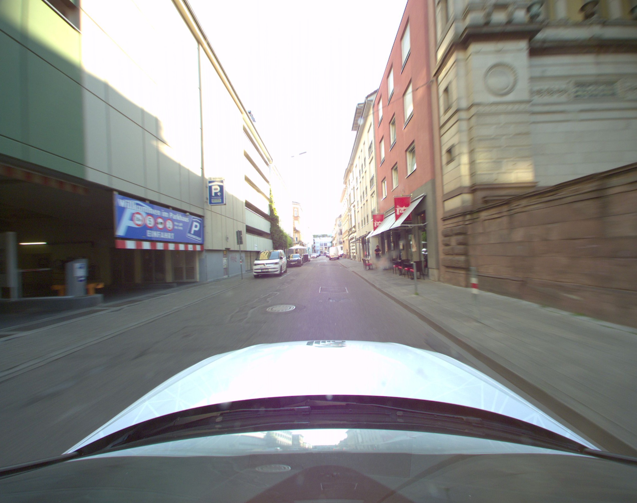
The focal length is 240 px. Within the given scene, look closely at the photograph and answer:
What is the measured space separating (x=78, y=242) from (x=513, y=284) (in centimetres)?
2111

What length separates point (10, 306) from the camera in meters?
7.61

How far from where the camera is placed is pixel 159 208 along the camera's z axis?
34.8 ft

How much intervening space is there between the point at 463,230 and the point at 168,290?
12552mm

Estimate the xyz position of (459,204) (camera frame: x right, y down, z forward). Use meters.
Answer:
(4.64, -1.54, 8.09)

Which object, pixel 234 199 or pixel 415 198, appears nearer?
pixel 415 198

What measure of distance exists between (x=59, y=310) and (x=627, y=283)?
13472mm

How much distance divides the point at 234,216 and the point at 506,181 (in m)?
17.4

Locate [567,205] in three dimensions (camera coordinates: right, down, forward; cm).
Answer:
(470, -85, 459)

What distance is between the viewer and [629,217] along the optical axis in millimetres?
3673

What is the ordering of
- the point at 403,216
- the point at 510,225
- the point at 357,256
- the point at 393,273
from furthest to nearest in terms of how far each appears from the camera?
the point at 357,256
the point at 393,273
the point at 403,216
the point at 510,225

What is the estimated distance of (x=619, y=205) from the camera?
3813mm

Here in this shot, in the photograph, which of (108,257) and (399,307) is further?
(108,257)

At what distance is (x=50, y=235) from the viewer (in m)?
14.5

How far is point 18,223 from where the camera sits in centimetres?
1449

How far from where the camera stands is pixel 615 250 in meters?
3.86

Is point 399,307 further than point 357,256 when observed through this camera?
No

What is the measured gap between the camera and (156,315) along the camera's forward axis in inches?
269

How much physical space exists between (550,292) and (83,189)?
1306cm

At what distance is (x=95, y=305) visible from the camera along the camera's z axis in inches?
312

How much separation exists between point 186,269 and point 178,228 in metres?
3.54

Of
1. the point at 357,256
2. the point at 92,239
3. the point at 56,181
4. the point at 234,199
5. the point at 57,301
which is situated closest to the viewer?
the point at 56,181

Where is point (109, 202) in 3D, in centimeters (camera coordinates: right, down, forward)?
(-926, -206, 1033)
